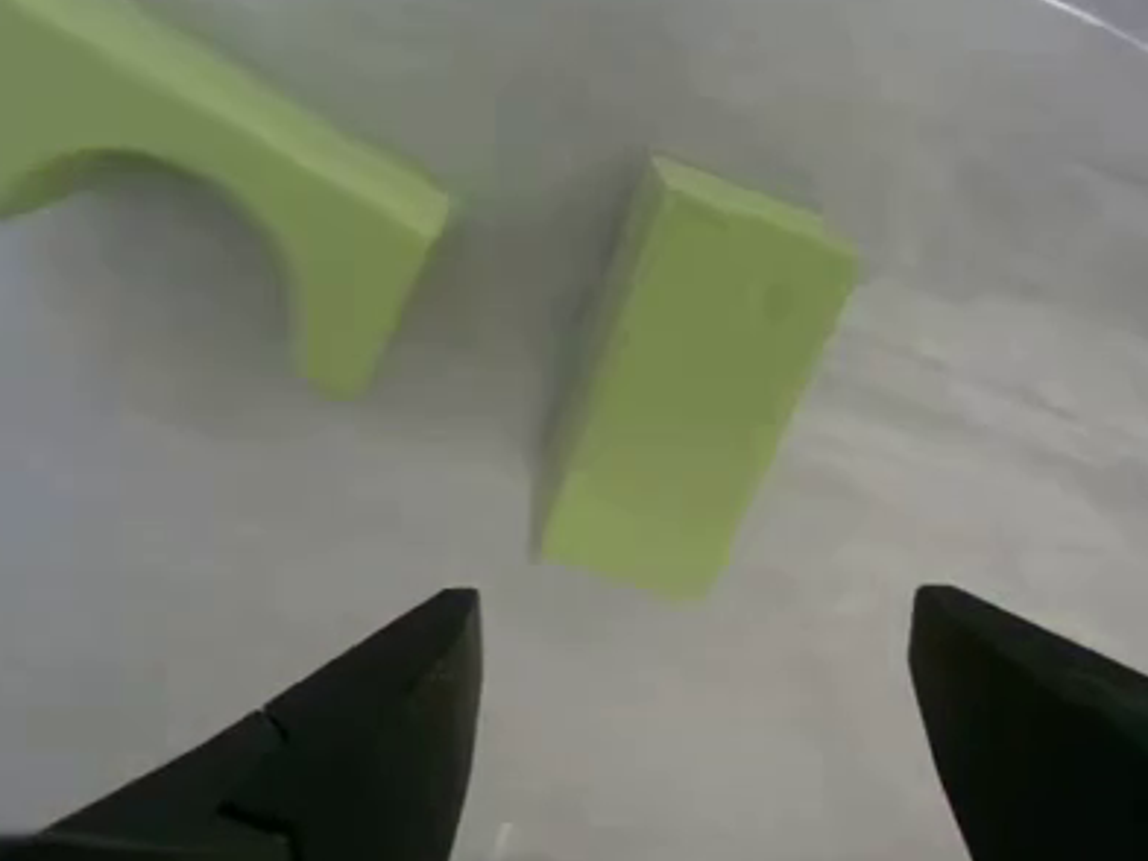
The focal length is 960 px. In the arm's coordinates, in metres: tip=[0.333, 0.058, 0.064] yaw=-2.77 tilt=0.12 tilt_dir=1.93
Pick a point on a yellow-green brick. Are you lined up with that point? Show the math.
Yellow-green brick: pixel (689, 373)
Where the gripper would land: (698, 471)
Gap right in the picture ≈ -0.001 m
Gap up in the picture ≈ 0.016 m
Picture right, in the arm's axes = (cos(yaw), sin(yaw)) = (cos(-2.77), sin(-2.77)) = (-0.932, -0.363)
Picture up, in the arm's axes = (-sin(yaw), cos(yaw)) = (0.363, -0.932)
Move = gap right · picture right + gap up · picture up = -0.001 · (-0.932, -0.363) + 0.016 · (0.363, -0.932) = (0.007, -0.015) m
New position = tip + move = (0.333, 0.058) + (0.007, -0.015) = (0.340, 0.043) m
Length of the move = √(0.007² + (-0.015)²) = 0.017 m
Lined up (within 0.02 m)? 0.017 < 0.02, so yes
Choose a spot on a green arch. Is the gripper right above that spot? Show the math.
Green arch: pixel (185, 156)
Where the gripper would land: (698, 471)
Gap right in the picture ≈ -0.068 m
Gap up in the picture ≈ 0.047 m
Picture right, in the arm's axes = (cos(yaw), sin(yaw)) = (cos(-2.77), sin(-2.77)) = (-0.932, -0.363)
Picture up, in the arm's axes = (-sin(yaw), cos(yaw)) = (0.363, -0.932)
Move = gap right · picture right + gap up · picture up = -0.068 · (-0.932, -0.363) + 0.047 · (0.363, -0.932) = (0.080, -0.019) m
New position = tip + move = (0.333, 0.058) + (0.080, -0.019) = (0.413, 0.039) m
Length of the move = √(0.080² + (-0.019)²) = 0.082 m
Lined up (within 0.02 m)? 0.082 ≥ 0.02, so no
